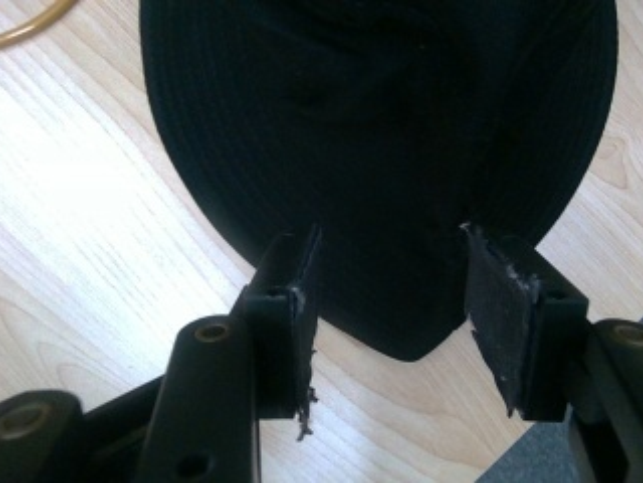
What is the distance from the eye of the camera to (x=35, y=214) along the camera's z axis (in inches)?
9.04

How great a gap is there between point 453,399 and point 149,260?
0.178 m

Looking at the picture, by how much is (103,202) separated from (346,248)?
0.126 m

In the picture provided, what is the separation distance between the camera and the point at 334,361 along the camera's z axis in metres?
0.233

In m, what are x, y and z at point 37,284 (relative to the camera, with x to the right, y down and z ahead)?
(-0.143, 0.022, 0.230)

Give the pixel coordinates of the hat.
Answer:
(378,121)

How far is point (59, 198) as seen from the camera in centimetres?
23.0

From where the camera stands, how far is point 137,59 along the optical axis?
9.01 inches

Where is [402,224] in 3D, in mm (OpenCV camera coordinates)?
(41, -9, 218)

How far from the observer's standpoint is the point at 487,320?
0.090 m

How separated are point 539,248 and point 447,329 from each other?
0.070 metres

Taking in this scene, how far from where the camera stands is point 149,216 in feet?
0.756

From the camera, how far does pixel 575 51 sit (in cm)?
22.2

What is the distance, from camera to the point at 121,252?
230 millimetres

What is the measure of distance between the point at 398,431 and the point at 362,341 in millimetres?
56
